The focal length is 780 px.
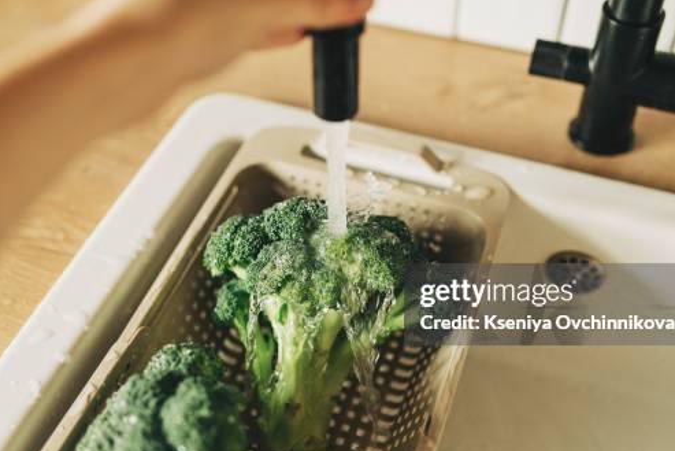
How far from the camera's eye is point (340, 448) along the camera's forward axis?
28.8 inches

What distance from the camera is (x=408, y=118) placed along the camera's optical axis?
912 millimetres

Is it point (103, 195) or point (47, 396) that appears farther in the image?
point (103, 195)

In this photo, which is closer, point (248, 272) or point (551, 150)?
point (248, 272)

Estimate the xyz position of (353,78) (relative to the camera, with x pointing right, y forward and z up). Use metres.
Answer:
(0.01, 0.50, 0.09)

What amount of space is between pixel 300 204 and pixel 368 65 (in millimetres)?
310

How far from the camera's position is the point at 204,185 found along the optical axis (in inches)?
33.1

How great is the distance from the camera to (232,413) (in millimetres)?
583

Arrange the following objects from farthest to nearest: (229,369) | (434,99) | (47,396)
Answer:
(434,99), (229,369), (47,396)

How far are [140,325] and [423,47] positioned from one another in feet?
1.73

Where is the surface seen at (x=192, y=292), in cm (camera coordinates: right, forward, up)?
(-14, 75, -6)

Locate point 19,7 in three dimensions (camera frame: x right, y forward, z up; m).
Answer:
(-0.44, 1.08, 0.30)

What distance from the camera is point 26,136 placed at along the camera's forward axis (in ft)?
1.47

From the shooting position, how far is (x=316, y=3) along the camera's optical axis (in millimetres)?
461

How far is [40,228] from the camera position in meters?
0.83

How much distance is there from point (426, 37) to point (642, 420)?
524 mm

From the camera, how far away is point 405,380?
0.77 m

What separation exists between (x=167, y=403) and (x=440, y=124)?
0.48 metres

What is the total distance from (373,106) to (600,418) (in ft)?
1.41

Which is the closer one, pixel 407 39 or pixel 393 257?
pixel 393 257

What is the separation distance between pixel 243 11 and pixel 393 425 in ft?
1.36

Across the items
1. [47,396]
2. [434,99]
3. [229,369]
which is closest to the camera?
[47,396]

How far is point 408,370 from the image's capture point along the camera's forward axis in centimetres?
78
